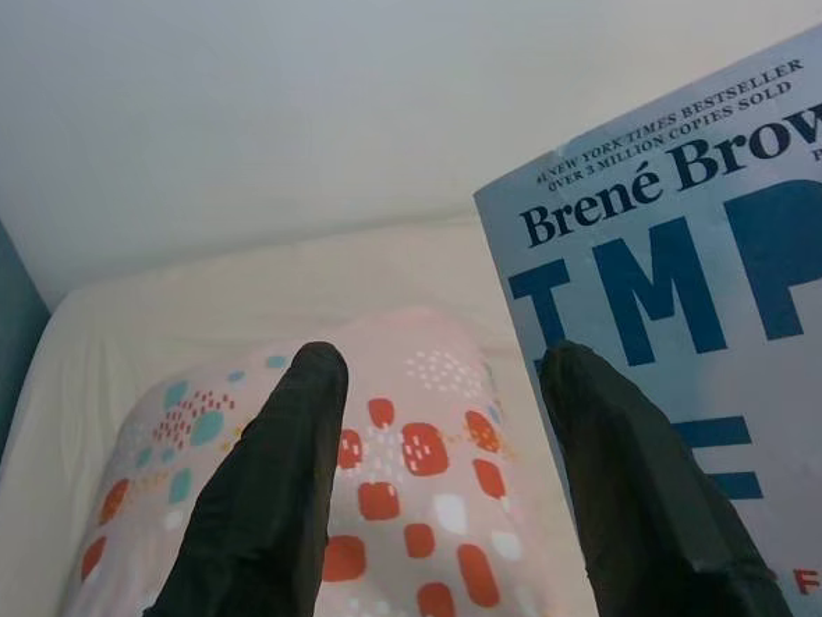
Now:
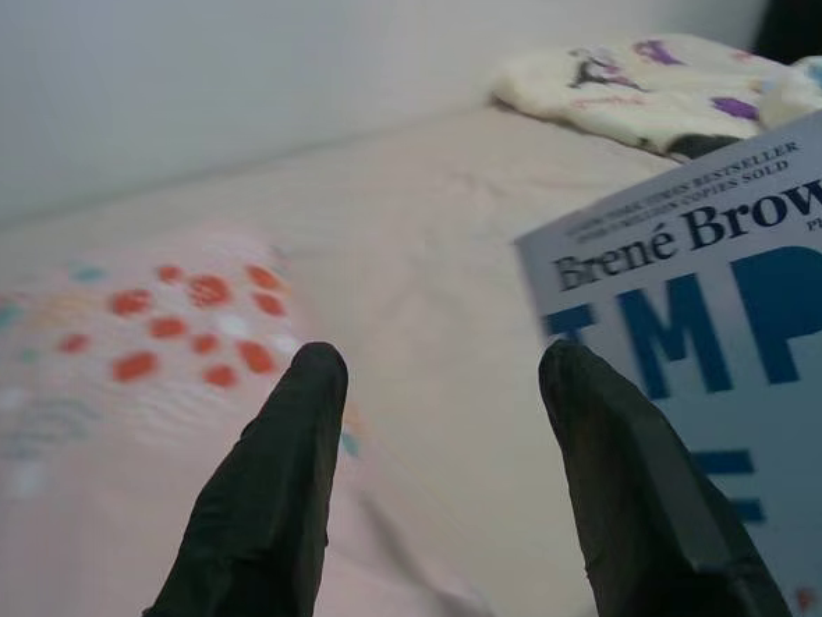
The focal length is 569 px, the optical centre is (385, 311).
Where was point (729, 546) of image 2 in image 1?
on the gripper
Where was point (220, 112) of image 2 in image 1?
[434, 162]
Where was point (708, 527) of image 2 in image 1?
on the gripper
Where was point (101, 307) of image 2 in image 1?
hidden
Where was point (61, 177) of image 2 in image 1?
[268, 212]
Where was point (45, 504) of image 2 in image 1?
out of view
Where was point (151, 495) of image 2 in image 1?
out of view
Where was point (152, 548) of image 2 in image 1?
out of view
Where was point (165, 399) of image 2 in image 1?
out of view
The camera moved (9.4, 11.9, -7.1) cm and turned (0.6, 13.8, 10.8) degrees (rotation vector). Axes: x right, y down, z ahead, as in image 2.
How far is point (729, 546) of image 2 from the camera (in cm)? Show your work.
Same point in image 1: it moves with the camera, so can't triangulate
Depth ≈ 6.2 cm
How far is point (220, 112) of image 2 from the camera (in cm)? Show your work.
Same point in image 1: (434, 162)
Lens distortion: small
With the camera's turn undone = (434, 162) rotated by (-0.6, -13.8, -10.8) degrees = (268, 173)
Parallax in y = 173 - 112 = 61 px
Pixels from centre = 173 - 311 = -138 px
Depth = (focal length * move down - pixels from centre * move ahead) / parallax = (569 * 11.9 - (-138) * (-7.1)) / 61 = (6771.1 - 979.8) / 61 = 5791.3 / 61 = 94.9 cm
